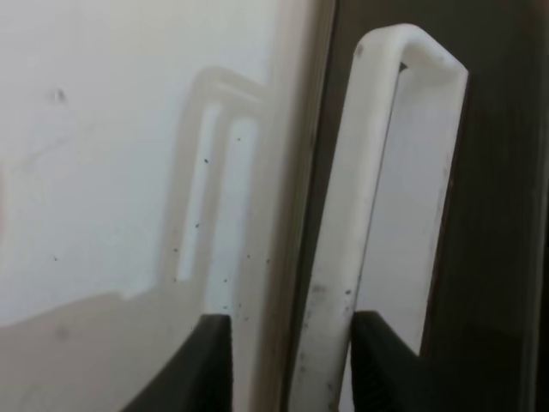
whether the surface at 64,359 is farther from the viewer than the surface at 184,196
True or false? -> False.
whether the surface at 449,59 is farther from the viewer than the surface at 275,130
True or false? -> False.
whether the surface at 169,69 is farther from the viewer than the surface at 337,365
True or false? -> True.
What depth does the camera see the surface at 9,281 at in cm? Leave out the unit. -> 12.9
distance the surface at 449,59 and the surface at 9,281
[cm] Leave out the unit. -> 12.4
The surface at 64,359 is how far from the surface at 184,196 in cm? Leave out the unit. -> 5.6
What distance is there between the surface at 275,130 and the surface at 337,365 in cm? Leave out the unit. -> 11.0
